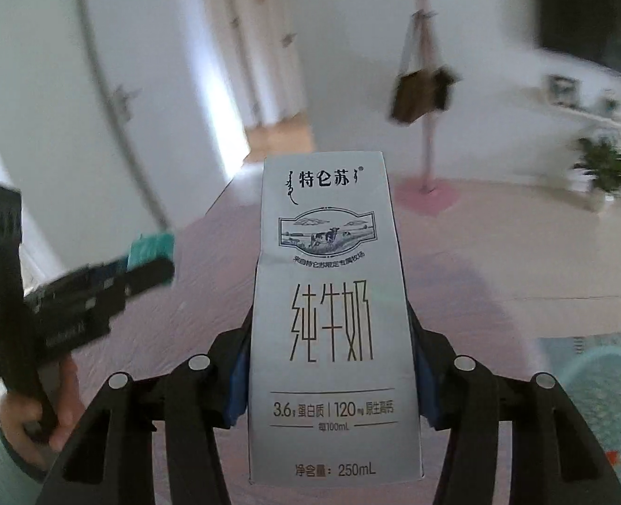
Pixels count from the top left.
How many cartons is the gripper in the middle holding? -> The gripper is holding one carton.
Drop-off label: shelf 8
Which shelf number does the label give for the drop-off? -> The label gives shelf 8.
how far away is the point located at <451, 290> from the camera in this shot
I need it in centimetres. Return JSON. -> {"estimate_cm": 26.0}
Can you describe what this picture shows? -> A black gripper holds a carton upright in a bright room, with a hand holding another black device at the left and a door, a stand with hanging bags and a plant in the blurry background.
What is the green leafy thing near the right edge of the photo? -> A potted plant
